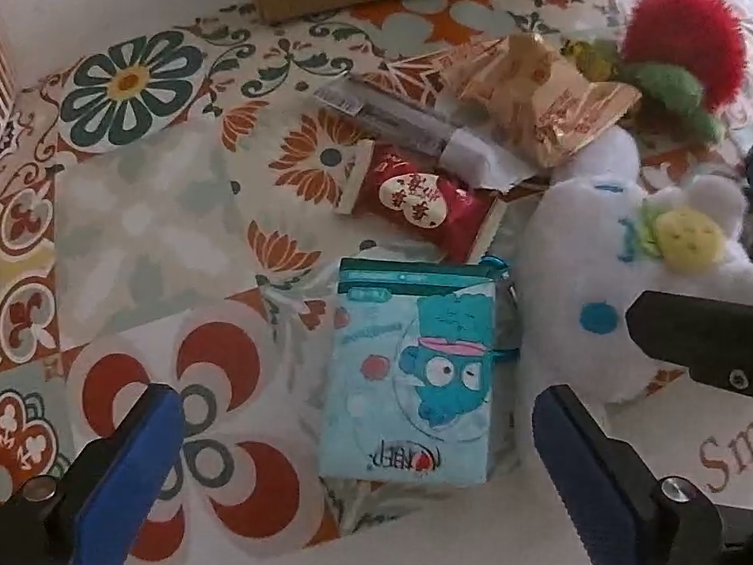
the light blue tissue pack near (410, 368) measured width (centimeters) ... 5.1
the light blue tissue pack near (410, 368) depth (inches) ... 5.7
